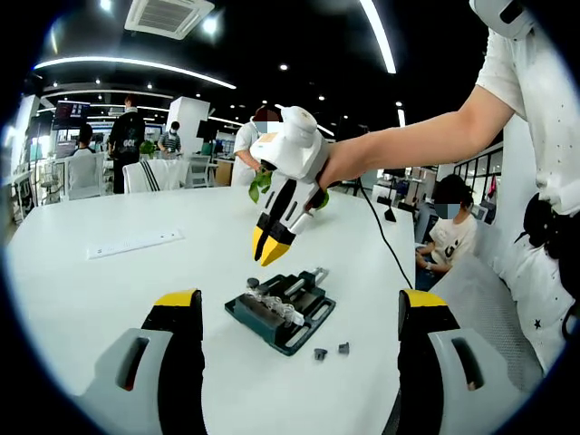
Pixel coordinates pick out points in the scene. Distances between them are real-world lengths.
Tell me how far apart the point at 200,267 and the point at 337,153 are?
34.4 cm

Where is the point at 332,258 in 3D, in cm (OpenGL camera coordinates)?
(10.5, -13.4, -51.0)

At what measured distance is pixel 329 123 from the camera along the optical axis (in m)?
5.348

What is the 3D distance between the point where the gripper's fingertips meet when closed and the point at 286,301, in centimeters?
16.7

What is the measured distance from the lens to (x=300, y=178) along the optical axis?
225 millimetres

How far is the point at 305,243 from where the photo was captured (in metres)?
0.584

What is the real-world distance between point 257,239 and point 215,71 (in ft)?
14.863

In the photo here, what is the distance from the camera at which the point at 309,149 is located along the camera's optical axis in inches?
7.96

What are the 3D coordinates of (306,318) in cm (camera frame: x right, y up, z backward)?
(2.0, -17.5, -27.2)

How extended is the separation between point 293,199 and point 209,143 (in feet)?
13.793

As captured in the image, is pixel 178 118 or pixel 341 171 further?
pixel 178 118

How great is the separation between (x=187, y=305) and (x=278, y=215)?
0.639ft

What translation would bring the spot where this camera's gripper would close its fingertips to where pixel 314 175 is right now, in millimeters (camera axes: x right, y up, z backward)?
(21, 100, -107)

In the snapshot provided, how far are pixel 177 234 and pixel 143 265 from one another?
7.08 inches

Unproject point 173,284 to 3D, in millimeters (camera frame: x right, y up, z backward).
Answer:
(-225, -138, -284)

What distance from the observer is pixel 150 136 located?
14.870 feet

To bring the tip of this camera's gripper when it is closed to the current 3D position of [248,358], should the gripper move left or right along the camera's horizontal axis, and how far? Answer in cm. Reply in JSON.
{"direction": "left", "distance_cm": 6.2}

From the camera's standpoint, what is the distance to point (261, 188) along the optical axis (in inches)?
28.65

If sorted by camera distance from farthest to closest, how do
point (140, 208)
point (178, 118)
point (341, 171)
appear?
point (178, 118) > point (140, 208) > point (341, 171)

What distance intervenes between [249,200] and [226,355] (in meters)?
0.871

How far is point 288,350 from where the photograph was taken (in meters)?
0.205

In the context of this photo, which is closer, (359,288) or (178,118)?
(359,288)

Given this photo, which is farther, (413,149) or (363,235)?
(363,235)

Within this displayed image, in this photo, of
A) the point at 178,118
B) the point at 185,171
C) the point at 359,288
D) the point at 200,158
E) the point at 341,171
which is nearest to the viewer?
the point at 341,171

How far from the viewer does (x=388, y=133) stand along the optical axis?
0.695 feet

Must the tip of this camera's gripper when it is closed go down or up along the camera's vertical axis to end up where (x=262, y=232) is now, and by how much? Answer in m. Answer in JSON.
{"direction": "up", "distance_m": 0.028}

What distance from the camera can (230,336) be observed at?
214mm
